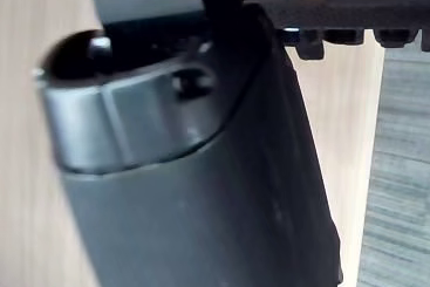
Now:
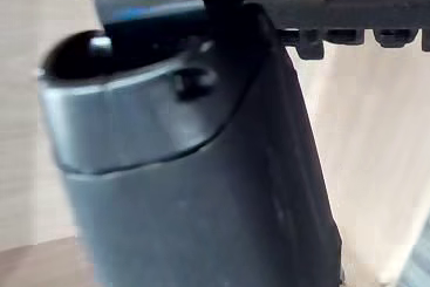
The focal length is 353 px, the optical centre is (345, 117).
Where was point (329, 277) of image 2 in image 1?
on the gripper
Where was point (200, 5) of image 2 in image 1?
on the gripper
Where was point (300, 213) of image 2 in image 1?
on the gripper
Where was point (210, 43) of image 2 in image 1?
on the gripper
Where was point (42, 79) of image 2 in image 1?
on the gripper
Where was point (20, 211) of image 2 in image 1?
out of view
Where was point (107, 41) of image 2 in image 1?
on the gripper
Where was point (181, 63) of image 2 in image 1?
on the gripper
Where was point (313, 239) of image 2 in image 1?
on the gripper
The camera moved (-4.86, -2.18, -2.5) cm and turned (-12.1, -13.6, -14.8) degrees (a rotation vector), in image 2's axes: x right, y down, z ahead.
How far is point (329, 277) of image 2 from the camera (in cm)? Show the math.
Match in image 1: it moves with the camera, so can't triangulate
Depth ≈ 7.5 cm
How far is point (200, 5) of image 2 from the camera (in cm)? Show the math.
Match in image 1: it moves with the camera, so can't triangulate
Depth ≈ 5.0 cm
